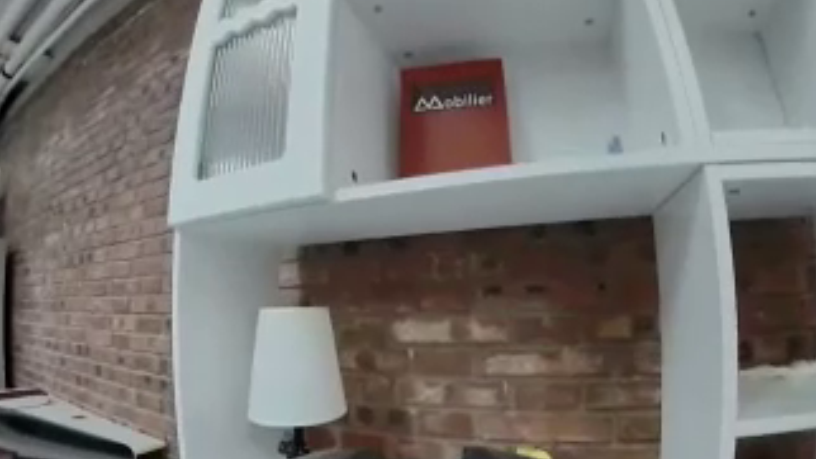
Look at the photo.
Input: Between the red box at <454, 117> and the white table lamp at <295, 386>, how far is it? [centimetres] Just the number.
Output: 47.6
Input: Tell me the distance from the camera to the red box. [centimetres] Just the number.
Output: 58.0
